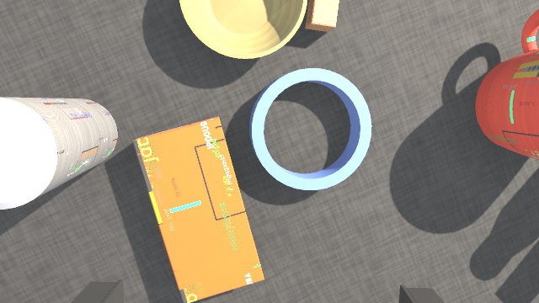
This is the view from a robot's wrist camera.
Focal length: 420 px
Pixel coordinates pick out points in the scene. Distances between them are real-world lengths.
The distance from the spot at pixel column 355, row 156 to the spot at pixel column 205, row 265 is 6 inches.
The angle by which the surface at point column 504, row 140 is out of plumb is 8 deg.
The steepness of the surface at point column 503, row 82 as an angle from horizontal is 84 deg.
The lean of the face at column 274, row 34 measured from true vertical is 40 deg.
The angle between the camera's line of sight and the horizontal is 80 deg.
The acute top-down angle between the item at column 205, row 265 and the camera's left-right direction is 75 deg.
